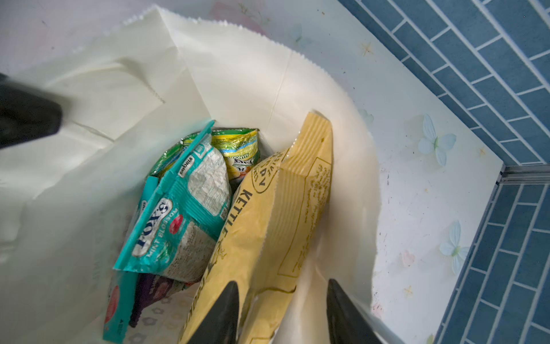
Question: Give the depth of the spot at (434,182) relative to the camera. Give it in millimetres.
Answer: Roughly 445 millimetres.

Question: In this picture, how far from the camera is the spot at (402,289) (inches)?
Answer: Roughly 16.5 inches.

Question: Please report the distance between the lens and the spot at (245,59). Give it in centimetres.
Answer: Roughly 10.0 centimetres.

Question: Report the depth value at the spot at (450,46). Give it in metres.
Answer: Roughly 0.371 metres.

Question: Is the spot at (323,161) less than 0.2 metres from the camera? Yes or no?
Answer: Yes.

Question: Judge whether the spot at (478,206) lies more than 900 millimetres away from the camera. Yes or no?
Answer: No.

